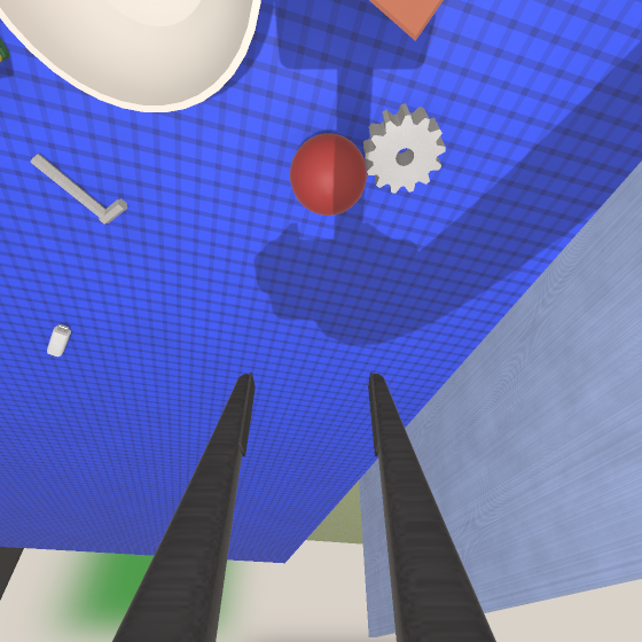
### how far left-right is the plug at pixel <59, 341> relative to the hand
In m, please. No need to be exact.
Left by 0.23 metres.

### Tell me the sideways distance I'd have to cover to line up with the surface at <377, 39>. In m, please. No need to be exact.
Right by 0.03 metres.

### Quick one: lateral offset from the jaws to the gear at pixel <399, 138>, in m? No need to be exact.
Right by 0.04 metres.

### Forward gap along the tool axis between gripper tips and the hex key at pixel <78, 192>, in m? No need to be exact.
0.15 metres.

### Tell me the along-axis distance from the gripper's tips to the plug at pixel <59, 341>. In m, please. No need to be exact.
0.15 metres.

